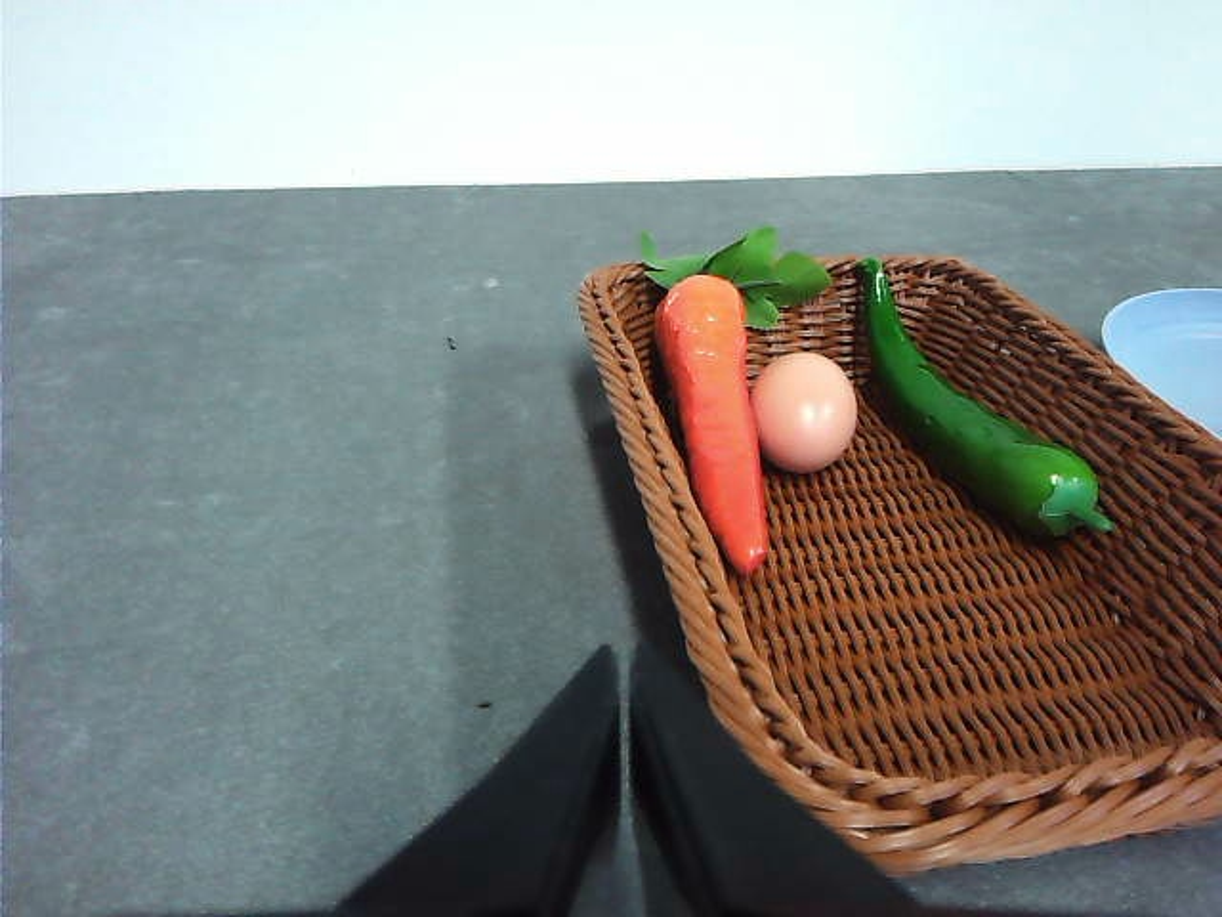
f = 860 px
- Which lies at a shorter distance from the camera: the basket or the green pepper?
A. the green pepper
B. the basket
- B
- Quick one: is the egg under 3in wide?
A. No
B. Yes
- B
- I want to know how far the egg is from the camera.
A. 13.3in
B. 61.5in
C. 22.2in
D. 36.9in
- A
- Measure how far the egg located at [804, 400] and the red-orange carrot located at [701, 335] are from each other.
A. 3.5in
B. 2.0in
- B
- How far from the camera would you say the red-orange carrot is?
A. 13.9in
B. 25.7in
- A
